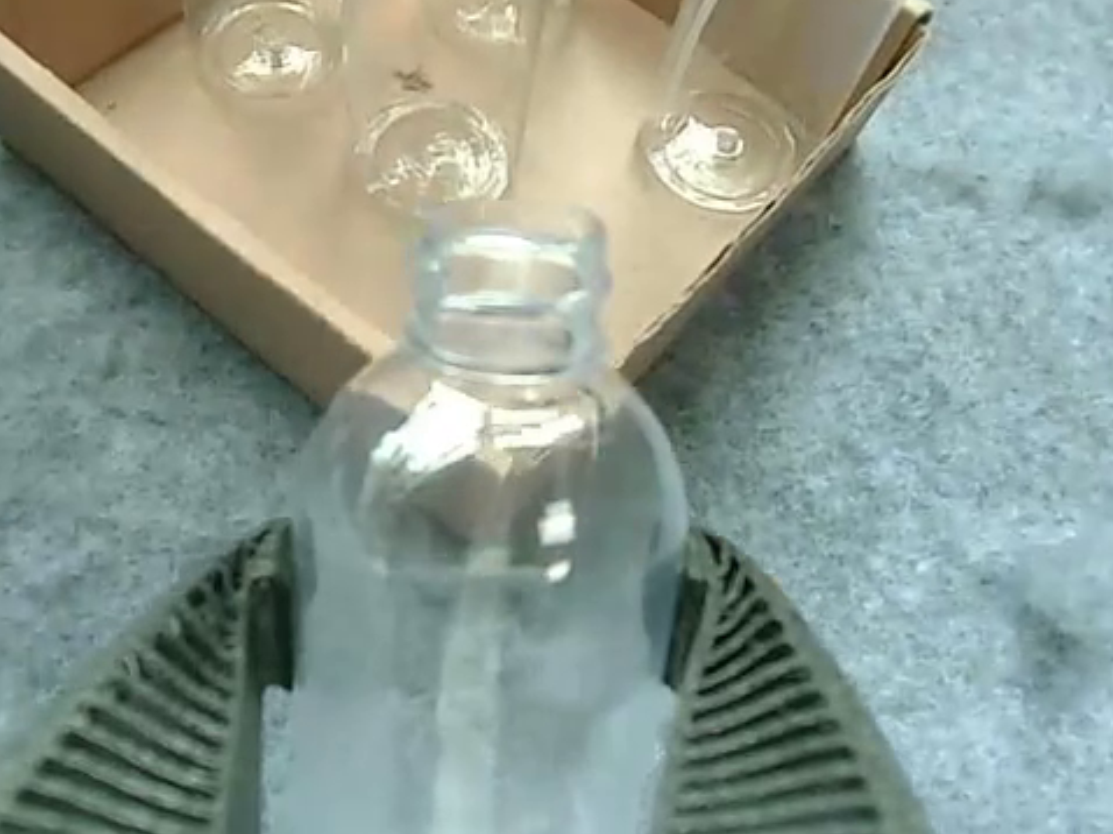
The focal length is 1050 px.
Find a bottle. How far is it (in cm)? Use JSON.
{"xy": [464, 686], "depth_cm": 11.6}
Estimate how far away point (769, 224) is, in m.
0.232
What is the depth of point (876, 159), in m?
0.271
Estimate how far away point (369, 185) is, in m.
0.248
